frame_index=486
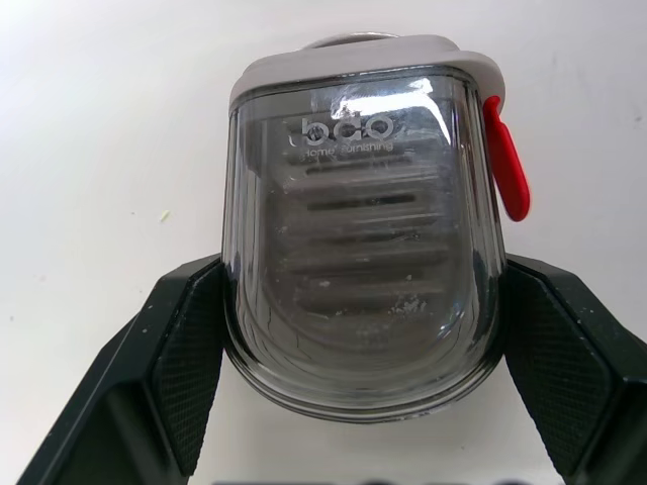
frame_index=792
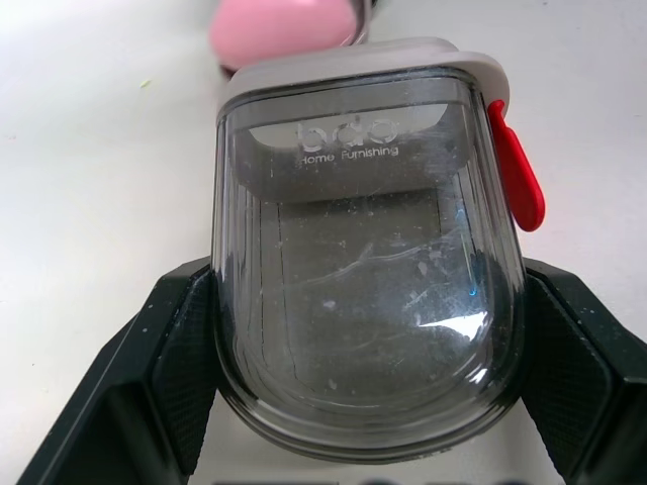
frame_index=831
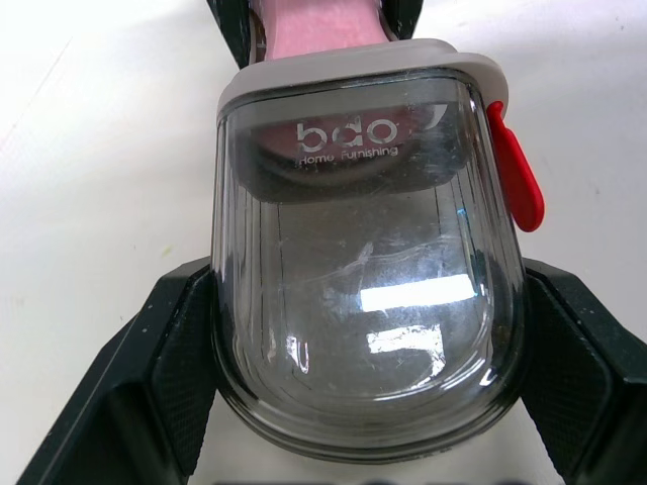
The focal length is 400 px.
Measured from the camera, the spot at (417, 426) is 0.070 metres away.
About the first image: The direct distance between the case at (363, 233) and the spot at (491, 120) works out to 0.044 metres.
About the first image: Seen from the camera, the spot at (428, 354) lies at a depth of 0.080 metres.
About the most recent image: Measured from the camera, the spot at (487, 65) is 0.090 metres away.
